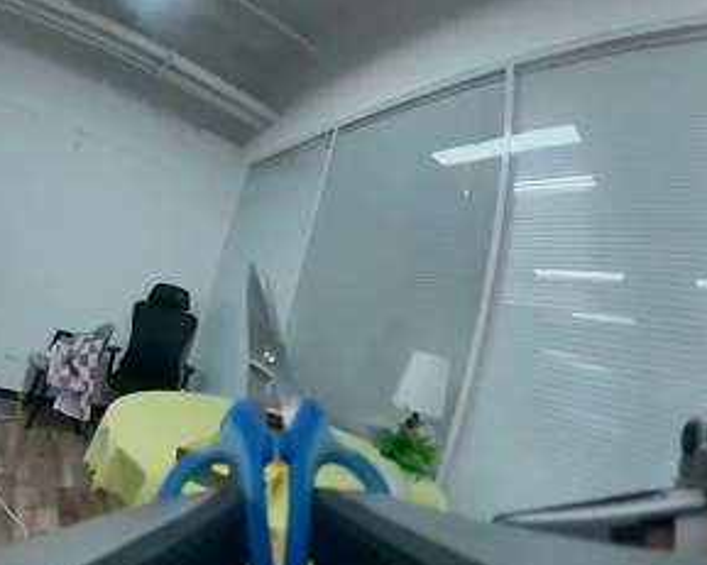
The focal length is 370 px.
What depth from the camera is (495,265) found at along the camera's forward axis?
1.32 metres

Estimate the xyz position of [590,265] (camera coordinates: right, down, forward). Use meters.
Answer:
(0.754, -0.060, 1.128)

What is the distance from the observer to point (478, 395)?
123.8cm

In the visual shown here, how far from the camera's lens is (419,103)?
1849mm

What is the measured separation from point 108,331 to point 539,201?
257.4cm

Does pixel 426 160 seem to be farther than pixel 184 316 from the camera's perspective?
No

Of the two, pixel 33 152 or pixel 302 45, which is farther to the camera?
pixel 302 45

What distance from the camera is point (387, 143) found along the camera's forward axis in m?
1.92

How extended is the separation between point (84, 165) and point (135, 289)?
3.500ft

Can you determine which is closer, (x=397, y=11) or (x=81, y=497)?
(x=81, y=497)

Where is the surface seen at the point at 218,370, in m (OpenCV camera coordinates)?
(-0.912, 0.611, 2.367)

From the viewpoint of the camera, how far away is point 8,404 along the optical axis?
69.98 inches

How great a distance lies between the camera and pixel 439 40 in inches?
73.01

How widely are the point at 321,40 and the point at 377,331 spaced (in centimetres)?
251.7

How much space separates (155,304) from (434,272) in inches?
83.30

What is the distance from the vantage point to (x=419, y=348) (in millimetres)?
1446

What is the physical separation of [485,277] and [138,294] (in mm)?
2475

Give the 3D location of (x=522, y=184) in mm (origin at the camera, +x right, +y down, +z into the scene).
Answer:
(633, -362, 1360)

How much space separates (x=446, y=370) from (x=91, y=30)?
9.696 ft

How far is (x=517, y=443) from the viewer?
1.10 metres

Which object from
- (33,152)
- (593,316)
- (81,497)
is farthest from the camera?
(33,152)

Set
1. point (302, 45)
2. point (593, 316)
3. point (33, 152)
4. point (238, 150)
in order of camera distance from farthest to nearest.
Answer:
point (238, 150)
point (302, 45)
point (33, 152)
point (593, 316)

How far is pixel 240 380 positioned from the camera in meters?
2.16
